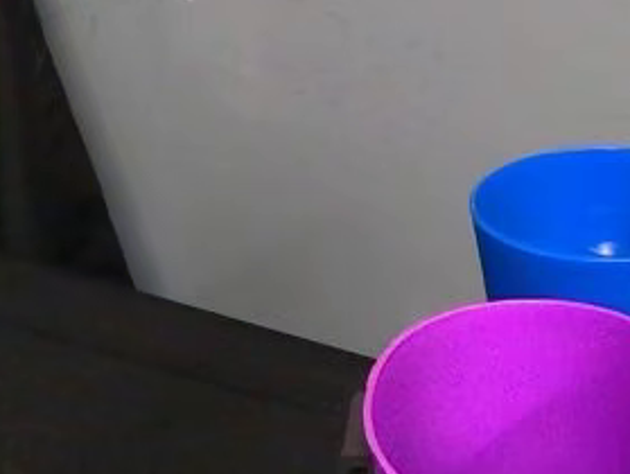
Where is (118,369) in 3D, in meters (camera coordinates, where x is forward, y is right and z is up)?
(0.467, -0.094, -0.063)

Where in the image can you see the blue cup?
[615,244]

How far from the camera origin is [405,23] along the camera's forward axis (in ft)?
2.147

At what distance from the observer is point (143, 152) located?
92.5cm

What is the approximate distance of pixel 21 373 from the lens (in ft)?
1.564

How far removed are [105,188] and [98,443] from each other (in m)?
0.602

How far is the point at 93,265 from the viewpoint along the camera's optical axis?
3.186 feet

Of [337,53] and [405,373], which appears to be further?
[337,53]

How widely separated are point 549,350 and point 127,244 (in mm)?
905

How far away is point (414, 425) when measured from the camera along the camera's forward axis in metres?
0.157

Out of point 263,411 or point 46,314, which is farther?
point 46,314

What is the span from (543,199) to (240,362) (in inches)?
10.29

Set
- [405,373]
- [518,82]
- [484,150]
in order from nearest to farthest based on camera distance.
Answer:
1. [405,373]
2. [518,82]
3. [484,150]

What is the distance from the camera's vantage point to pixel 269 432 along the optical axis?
0.411 m

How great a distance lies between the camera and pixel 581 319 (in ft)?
0.491

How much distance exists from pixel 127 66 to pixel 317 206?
0.231m

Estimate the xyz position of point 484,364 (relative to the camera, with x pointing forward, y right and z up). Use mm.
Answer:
(158, 30, -22)

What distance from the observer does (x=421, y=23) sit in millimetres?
646
